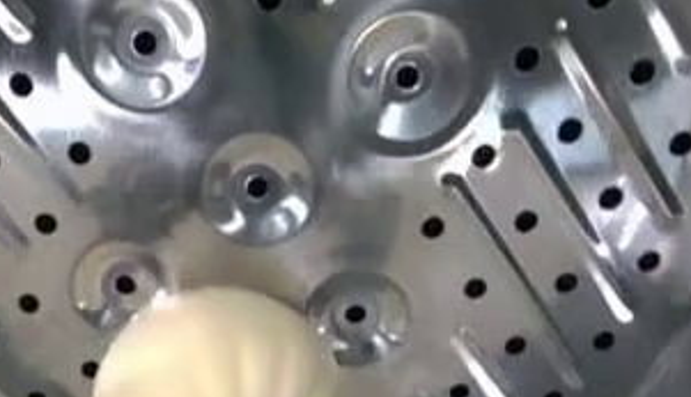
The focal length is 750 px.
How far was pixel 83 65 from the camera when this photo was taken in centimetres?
20.2

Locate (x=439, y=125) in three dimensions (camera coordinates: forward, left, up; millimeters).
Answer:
(223, -25, 20)

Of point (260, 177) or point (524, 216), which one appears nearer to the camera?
point (260, 177)

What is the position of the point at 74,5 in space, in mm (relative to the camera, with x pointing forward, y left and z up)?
(197, 73, 52)

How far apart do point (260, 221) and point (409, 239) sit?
1.78 inches

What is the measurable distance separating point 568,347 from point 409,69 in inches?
4.06

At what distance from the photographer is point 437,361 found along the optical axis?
247mm

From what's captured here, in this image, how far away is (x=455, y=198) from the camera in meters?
0.230

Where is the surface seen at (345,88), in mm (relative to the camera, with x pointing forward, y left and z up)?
(215, 1, 30)

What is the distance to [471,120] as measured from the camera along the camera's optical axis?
22.3 centimetres

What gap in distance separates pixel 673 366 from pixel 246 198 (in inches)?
5.49

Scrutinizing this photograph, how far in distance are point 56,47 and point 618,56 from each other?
0.501ft

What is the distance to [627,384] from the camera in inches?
9.91

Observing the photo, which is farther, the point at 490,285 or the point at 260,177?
the point at 490,285

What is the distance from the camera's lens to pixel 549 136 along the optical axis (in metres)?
0.228

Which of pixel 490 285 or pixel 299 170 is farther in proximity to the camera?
pixel 490 285

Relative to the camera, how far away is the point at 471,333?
245 millimetres

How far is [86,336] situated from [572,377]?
0.513 ft

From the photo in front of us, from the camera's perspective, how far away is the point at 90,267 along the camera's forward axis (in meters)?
0.222

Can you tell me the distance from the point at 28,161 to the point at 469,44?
0.420 ft

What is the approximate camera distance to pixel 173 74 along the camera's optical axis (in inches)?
8.16
